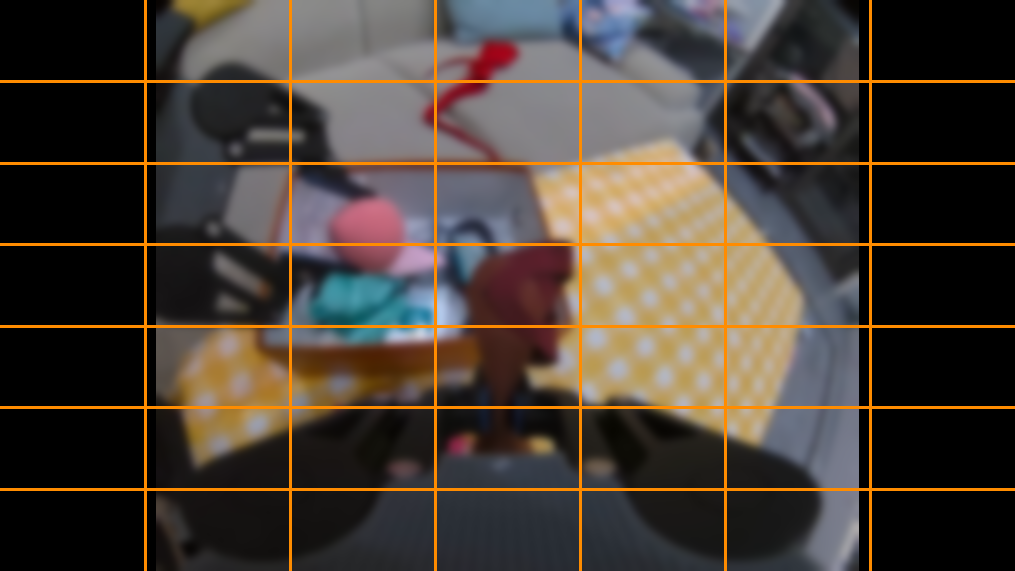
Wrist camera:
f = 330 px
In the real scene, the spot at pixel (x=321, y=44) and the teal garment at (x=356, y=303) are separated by 762 mm, point to point.
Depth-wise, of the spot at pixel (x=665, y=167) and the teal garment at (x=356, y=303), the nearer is the teal garment at (x=356, y=303).
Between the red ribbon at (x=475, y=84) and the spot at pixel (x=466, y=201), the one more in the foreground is the spot at pixel (x=466, y=201).
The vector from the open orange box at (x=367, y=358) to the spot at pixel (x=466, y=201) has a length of 250 mm.
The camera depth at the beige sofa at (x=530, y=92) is 654 mm.
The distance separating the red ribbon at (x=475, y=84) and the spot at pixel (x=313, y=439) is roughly 719 mm.
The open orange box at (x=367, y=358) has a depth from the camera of 281 mm.
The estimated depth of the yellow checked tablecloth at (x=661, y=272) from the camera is 515 mm.
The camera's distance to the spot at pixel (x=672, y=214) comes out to 591 mm.
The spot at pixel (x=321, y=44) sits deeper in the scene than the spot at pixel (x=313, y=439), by 498 mm.
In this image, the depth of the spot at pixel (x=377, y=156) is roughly 484 mm.
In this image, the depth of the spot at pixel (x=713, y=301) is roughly 519 mm.
